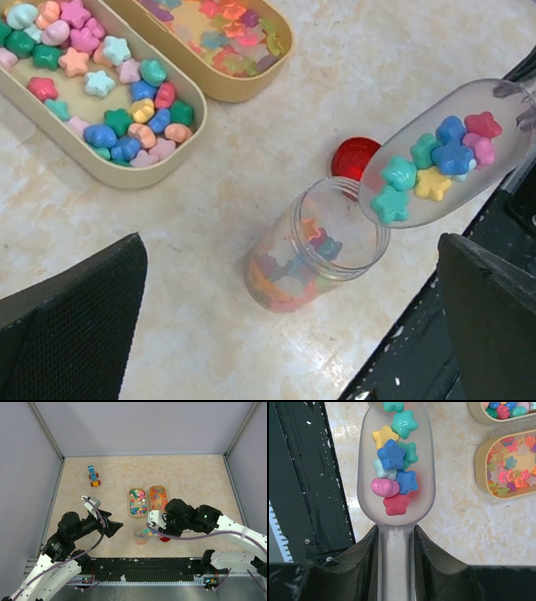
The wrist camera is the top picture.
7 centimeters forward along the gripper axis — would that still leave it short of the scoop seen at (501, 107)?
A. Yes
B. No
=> A.
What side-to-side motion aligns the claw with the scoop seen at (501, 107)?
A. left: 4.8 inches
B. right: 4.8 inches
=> B.
